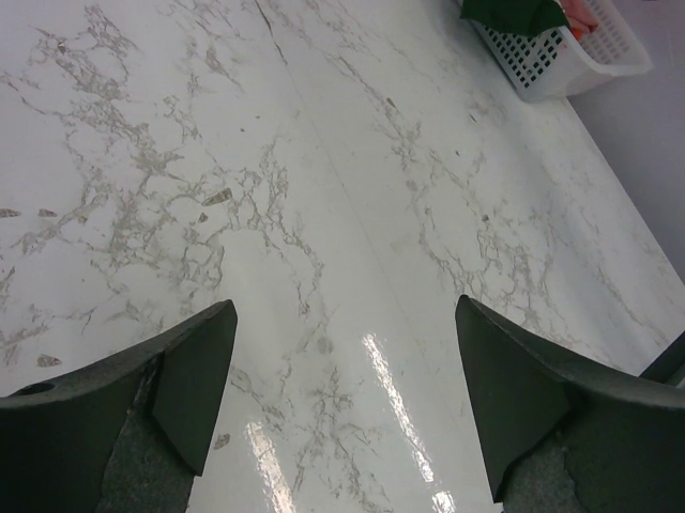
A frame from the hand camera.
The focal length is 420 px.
The camera is separated from the spot at (120, 433) by 75 mm.
Measured from the camera, the spot at (618, 481) is 63 mm away.
The distance from the camera to the spot at (268, 363) comes out to 279 mm.
The range from the camera to the spot at (81, 113) is 288 mm.
The z-distance from the camera to the spot at (546, 229) is 502 mm.
